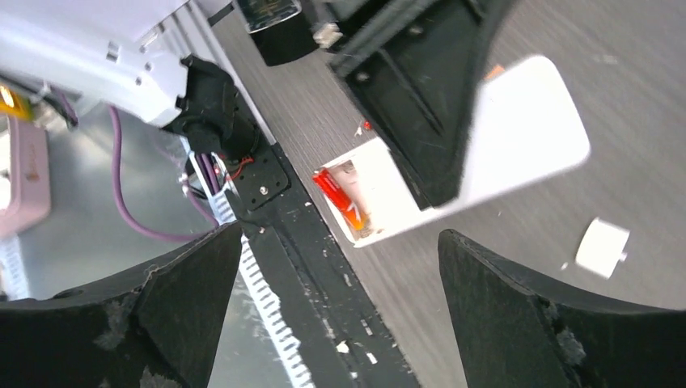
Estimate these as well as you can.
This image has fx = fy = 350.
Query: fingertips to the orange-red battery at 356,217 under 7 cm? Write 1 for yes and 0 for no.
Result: 1
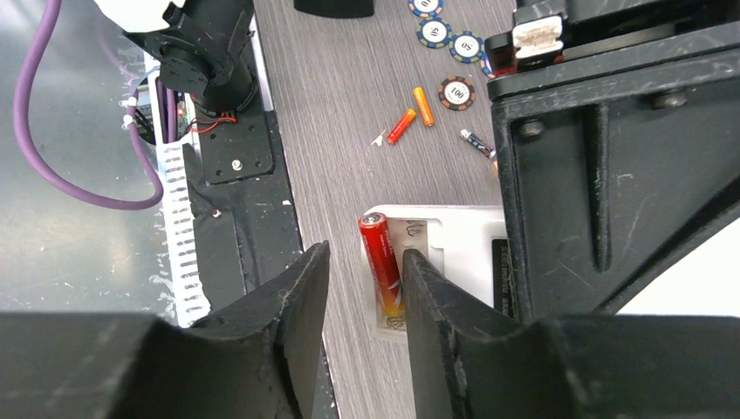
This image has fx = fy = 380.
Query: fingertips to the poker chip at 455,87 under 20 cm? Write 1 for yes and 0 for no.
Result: 0
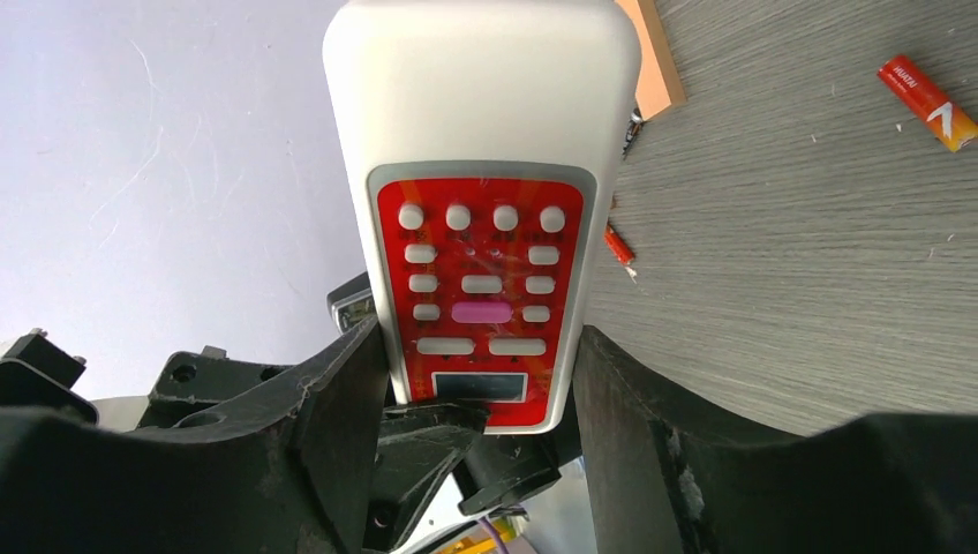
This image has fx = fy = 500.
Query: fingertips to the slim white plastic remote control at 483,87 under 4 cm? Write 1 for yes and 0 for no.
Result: 0
